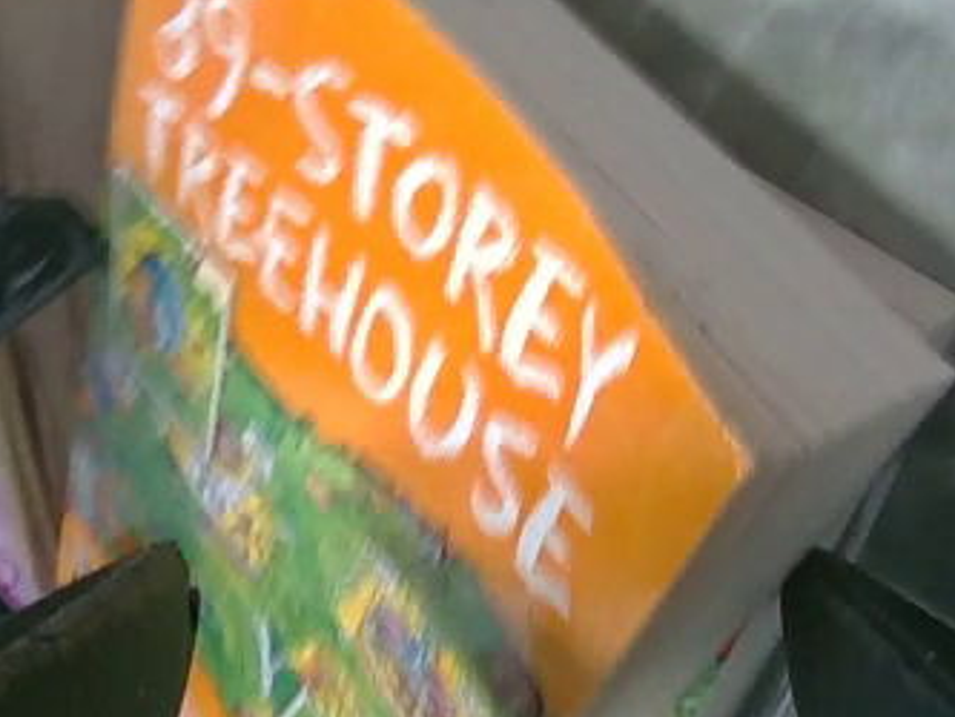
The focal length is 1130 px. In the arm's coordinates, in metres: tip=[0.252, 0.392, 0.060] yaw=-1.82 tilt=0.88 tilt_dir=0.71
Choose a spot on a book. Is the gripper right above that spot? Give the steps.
Book: pixel (486, 385)
Where the gripper would land: (483, 554)
Offset right in the image: about 0.007 m
Offset up in the image: about 0.028 m
Image right, in the arm's axes = (cos(yaw), sin(yaw)) = (cos(-1.82), sin(-1.82)) = (-0.247, -0.969)
Image up, in the arm's axes = (-sin(yaw), cos(yaw)) = (0.969, -0.247)
Move = offset right * image right + offset up * image up = 0.007 * (-0.247, -0.969) + 0.028 * (0.969, -0.247) = (0.025, -0.014) m
Target = tip + move = (0.252, 0.392) + (0.025, -0.014) = (0.277, 0.378) m
Distance to move = sqrt(0.025^2 + (-0.014)^2) = 0.029 m
Lined up (within 0.02 m)? 0.029 >= 0.02, so no
